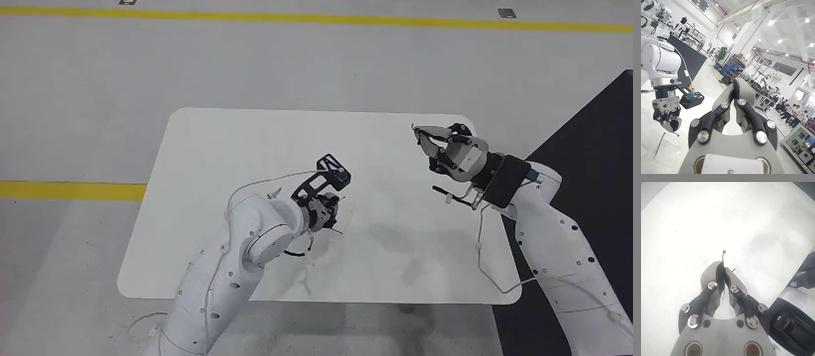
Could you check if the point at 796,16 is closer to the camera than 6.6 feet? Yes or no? no
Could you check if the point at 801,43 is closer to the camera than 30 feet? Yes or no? yes
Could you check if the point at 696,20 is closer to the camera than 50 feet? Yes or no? yes
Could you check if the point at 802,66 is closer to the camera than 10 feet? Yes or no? no
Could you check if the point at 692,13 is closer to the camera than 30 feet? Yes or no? yes
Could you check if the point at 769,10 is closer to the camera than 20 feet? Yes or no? yes
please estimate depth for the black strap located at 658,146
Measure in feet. Along the camera's viewing axis, the black strap located at 658,146 is 1 foot out.
